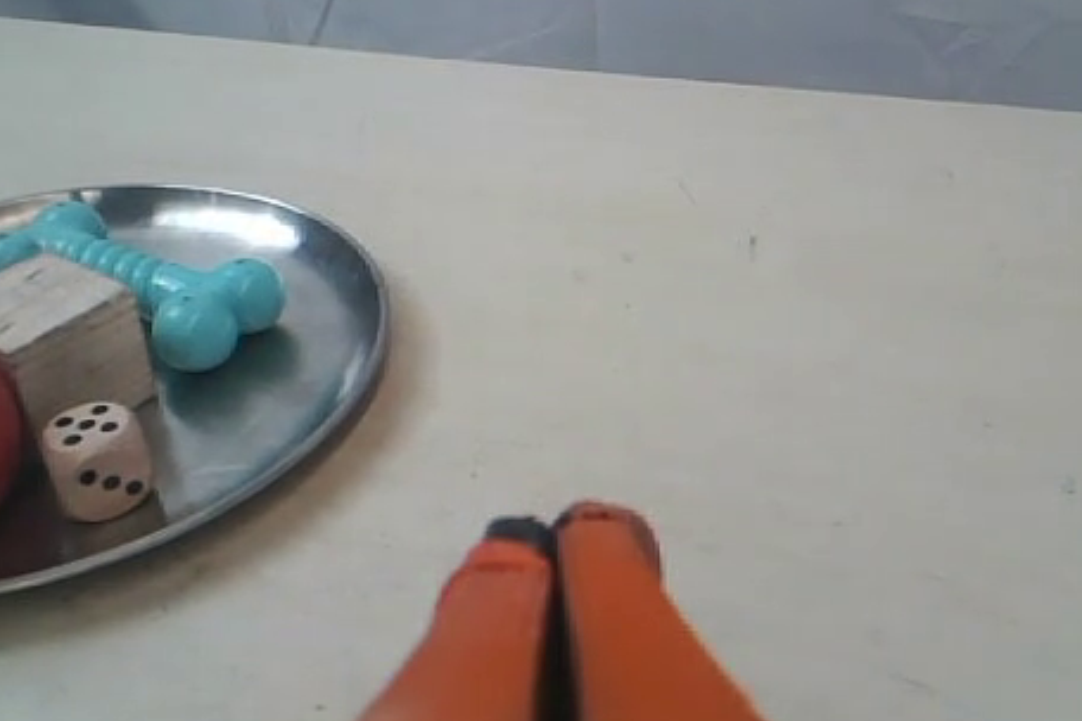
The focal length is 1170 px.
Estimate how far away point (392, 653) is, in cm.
33.6
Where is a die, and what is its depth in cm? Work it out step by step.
Position in the image: (96, 458)
Edges: (81, 403), (115, 517)
Span in pixels = √((115 - 81)² + (517 - 403)²) = 119 px
Physical span ≈ 3.9 cm
Distance = focal length · physical span / span in pixels = 1170 · 3.9 / 119 = 38.3 cm
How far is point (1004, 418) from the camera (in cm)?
41.6
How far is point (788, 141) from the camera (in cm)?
61.5
